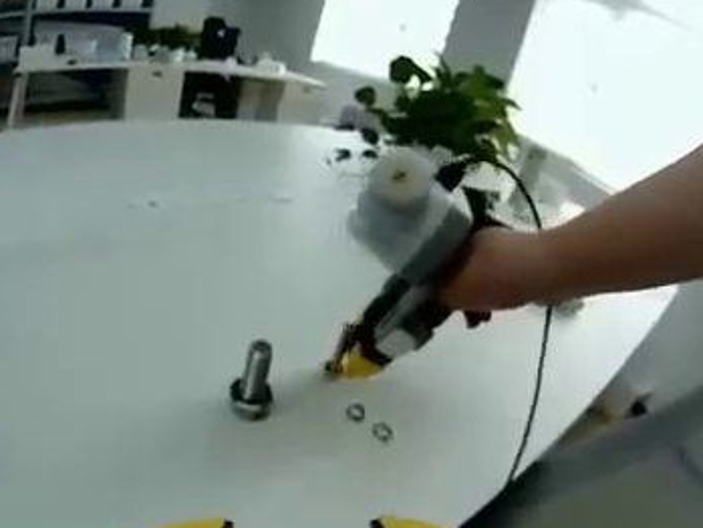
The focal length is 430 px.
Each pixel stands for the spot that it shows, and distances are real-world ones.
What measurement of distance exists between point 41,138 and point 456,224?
3.268ft

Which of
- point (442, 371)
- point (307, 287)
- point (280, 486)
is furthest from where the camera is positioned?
point (307, 287)

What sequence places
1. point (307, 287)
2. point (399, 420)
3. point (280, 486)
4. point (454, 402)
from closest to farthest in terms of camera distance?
point (280, 486)
point (399, 420)
point (454, 402)
point (307, 287)

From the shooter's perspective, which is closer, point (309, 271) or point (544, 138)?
point (309, 271)

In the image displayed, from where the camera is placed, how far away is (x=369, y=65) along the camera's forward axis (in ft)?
12.73

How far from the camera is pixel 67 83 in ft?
12.79

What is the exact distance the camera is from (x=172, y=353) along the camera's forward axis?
36.2 centimetres

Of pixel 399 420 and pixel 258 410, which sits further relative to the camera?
pixel 399 420

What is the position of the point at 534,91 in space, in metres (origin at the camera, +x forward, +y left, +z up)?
(2.729, -1.342, 1.276)

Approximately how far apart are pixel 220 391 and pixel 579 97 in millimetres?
3035

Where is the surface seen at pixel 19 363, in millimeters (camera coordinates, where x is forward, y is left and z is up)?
(286, 292, -78)

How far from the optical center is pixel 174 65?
2650mm

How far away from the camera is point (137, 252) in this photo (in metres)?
0.49

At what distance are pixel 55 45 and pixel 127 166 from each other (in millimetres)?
4833

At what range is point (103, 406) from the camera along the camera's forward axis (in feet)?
0.94

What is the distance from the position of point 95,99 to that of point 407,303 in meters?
5.28

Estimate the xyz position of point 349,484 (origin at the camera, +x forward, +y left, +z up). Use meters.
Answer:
(0.300, -0.002, -0.169)

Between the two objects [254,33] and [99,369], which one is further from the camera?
[254,33]

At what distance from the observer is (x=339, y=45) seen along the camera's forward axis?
4.08 m

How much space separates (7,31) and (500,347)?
18.274 ft

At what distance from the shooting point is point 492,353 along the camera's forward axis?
52.7cm

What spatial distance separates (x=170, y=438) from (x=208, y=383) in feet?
0.23

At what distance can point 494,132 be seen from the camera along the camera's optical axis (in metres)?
1.01
